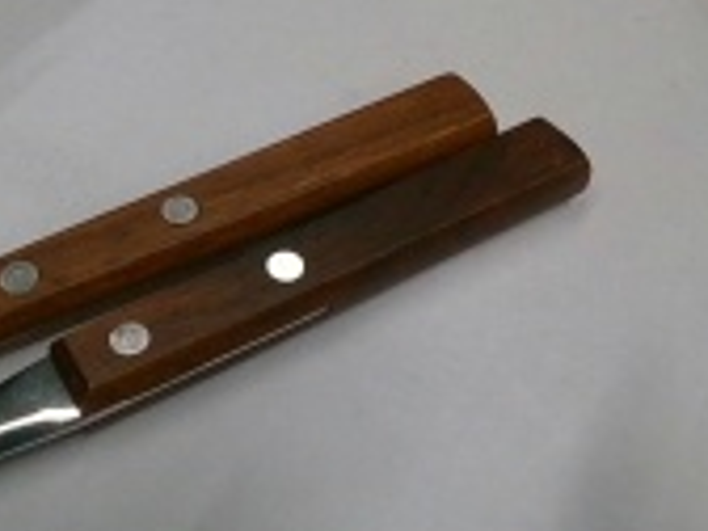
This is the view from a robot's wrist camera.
Operator: If I'm looking through this camera, how far away is the spot at pixel (23,128)?
A: 385 millimeters B: 580 millimeters C: 255 millimeters D: 169 millimeters
Robot: D: 169 millimeters
Operator: Estimate how far from the lens the spot at pixel (82,141) is.
A: 86 millimeters B: 169 millimeters C: 44 millimeters
Robot: B: 169 millimeters
Operator: Which one is deeper in the image, the spot at pixel (672,56) or the spot at pixel (436,145)?
A: the spot at pixel (436,145) B: the spot at pixel (672,56)
Robot: B: the spot at pixel (672,56)
